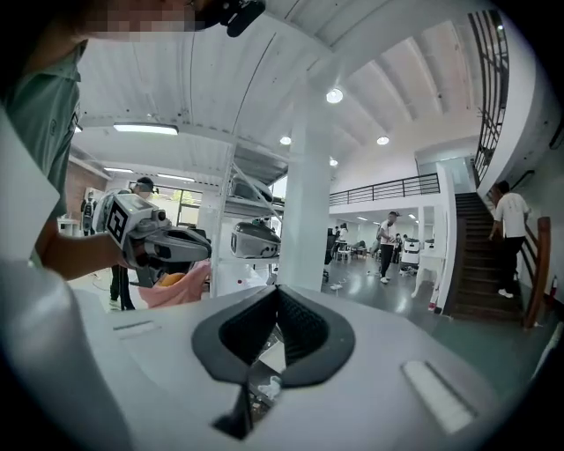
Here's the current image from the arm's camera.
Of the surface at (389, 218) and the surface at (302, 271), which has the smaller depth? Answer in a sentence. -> The surface at (302, 271) is closer.
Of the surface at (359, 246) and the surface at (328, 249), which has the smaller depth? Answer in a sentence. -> The surface at (328, 249) is closer.
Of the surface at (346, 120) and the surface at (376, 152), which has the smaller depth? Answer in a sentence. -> The surface at (346, 120) is closer.
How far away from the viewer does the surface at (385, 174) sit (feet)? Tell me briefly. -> Somewhere near 15.6 ft.
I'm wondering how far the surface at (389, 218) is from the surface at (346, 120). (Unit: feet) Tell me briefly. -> Looks like 12.7 ft.
